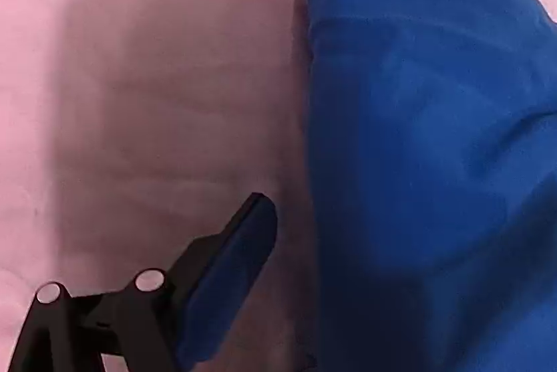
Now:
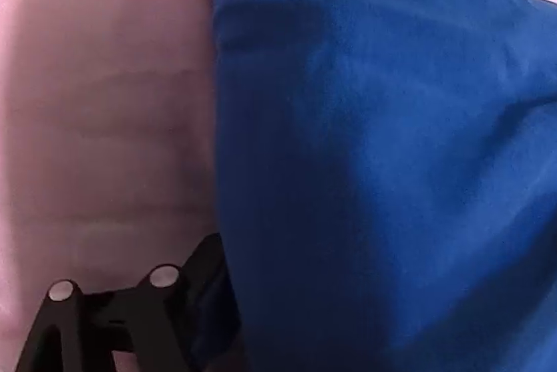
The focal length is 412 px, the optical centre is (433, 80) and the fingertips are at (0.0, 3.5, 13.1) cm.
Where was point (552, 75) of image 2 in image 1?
out of view
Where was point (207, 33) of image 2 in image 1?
[299, 37]
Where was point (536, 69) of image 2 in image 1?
[556, 85]
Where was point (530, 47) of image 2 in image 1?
[552, 67]
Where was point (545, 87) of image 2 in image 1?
out of view
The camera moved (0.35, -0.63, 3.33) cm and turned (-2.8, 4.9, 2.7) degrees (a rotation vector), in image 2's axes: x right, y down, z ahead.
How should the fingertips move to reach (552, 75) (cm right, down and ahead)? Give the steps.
In image 1: out of view, so can't triangulate
Depth ≈ 11.7 cm
Right of the camera = (x - centre x) × depth / focal length = (552 - 433) × 11.7 / 412 = 3.4 cm
Down from the camera = (y - centre y) × depth / focal length = (75 - 80) × 11.7 / 412 = -0.1 cm
Offset = (right, down, depth) - fingertips = (3.4, -0.1, 11.7) - (0.0, 3.5, 13.1) = (3.4, -3.6, -1.4) cm
Between the fingers? no
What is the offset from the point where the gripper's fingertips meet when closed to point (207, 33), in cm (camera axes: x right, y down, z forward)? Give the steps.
In image 1: (299, 37)
Lens distortion: too large to triangulate
Depth ≈ 11.1 cm
Right of the camera ≈ -6.9 cm
Down from the camera ≈ -1.4 cm
Offset = (right, down, depth) - fingertips = (-6.9, -1.4, 11.1) - (0.0, 3.5, 13.1) = (-6.9, -4.9, -2.0) cm
Between the fingers? no
